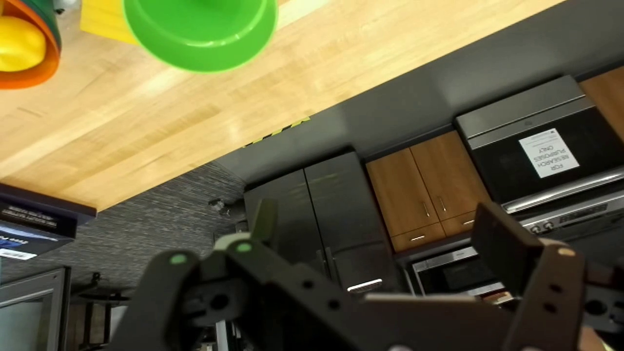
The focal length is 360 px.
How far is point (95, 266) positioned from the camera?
353.3 cm

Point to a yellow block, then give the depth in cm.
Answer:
[106, 19], 30.8 cm

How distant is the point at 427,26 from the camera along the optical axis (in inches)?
18.17

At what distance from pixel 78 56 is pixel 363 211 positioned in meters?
2.210

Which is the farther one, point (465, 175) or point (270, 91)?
point (465, 175)

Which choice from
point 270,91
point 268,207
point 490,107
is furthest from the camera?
point 490,107

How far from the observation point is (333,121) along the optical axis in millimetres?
2319

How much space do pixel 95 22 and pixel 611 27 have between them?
2.643 metres

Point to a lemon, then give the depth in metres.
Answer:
(22, 44), 0.303 metres

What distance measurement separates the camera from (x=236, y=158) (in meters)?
2.526

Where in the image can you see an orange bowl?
[36, 77]

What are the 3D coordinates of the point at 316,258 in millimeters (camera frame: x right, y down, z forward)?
(26, 575, 2489)

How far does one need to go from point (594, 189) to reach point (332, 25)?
2159 mm

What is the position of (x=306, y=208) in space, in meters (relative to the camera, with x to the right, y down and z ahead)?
(-0.045, 0.248, 2.698)

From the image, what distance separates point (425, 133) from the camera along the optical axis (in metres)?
2.631

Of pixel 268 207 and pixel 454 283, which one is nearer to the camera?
pixel 268 207

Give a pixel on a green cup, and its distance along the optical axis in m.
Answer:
(204, 33), 0.262 m

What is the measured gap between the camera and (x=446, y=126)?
102.38 inches

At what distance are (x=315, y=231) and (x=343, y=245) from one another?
0.827 feet

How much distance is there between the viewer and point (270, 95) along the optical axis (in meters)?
0.517

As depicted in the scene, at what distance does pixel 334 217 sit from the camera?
2562 millimetres
